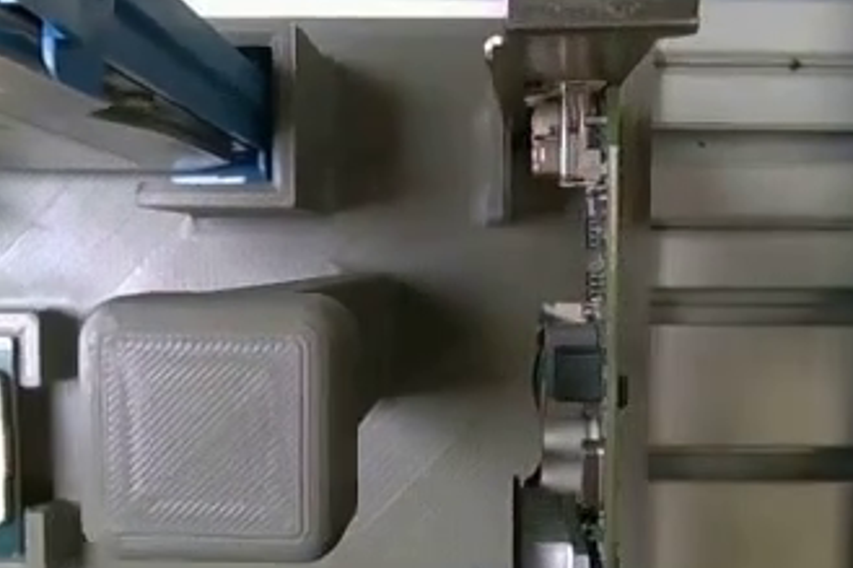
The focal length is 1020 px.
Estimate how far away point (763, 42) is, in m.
0.250
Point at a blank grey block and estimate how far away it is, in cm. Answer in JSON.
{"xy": [226, 398], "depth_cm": 10.7}
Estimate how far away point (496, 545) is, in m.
0.251
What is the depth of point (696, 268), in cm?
25.4
